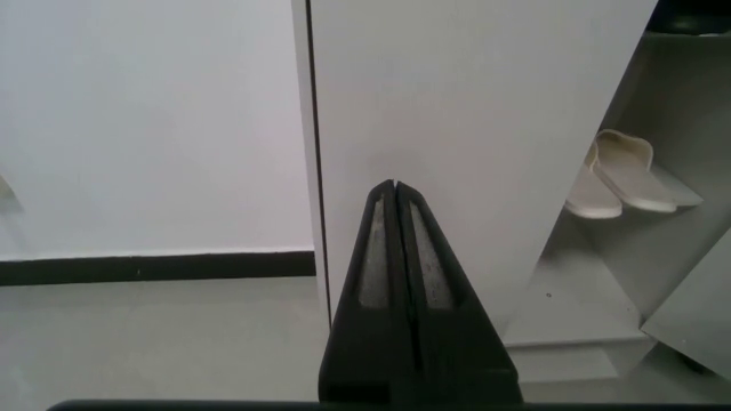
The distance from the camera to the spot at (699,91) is 492 mm.
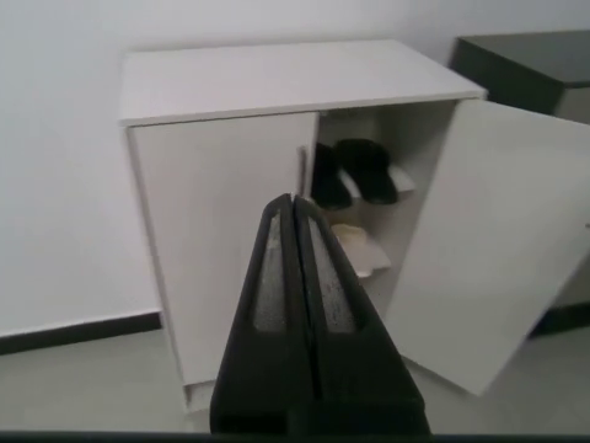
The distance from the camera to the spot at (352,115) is 896 mm.
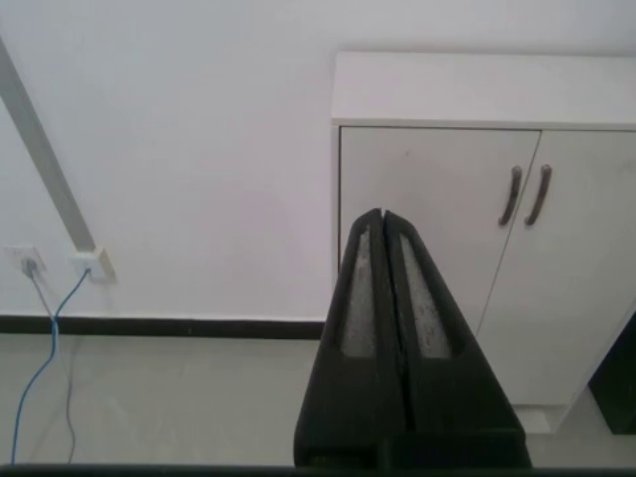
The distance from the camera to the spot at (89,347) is 1257 mm.
